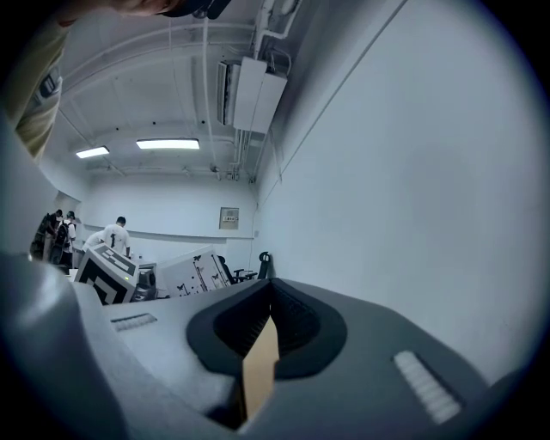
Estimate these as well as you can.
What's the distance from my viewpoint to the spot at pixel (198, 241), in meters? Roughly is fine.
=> 2.83 meters.
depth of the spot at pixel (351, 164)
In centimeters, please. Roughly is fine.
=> 59 centimeters.
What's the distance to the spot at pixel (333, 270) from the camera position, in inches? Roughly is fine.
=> 26 inches.
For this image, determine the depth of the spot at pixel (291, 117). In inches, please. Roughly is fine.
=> 57 inches.
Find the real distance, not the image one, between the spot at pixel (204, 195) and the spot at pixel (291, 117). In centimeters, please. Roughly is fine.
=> 262 centimeters.
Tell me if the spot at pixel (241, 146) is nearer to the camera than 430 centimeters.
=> Yep.
